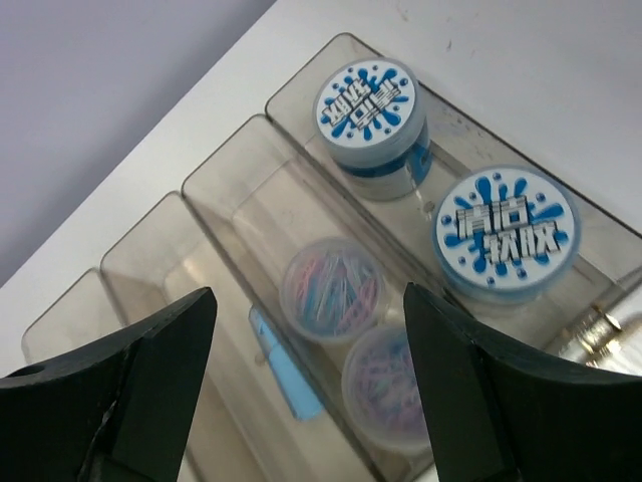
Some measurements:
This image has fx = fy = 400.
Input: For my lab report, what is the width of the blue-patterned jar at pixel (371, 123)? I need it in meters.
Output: 0.061 m
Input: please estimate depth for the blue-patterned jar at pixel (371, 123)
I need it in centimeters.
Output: 22.1 cm
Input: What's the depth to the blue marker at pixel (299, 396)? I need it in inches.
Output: 9.5 in
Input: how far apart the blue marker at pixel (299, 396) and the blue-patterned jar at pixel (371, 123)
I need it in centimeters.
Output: 16.7 cm
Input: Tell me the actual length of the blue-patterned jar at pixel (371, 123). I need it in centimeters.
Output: 9.1 cm
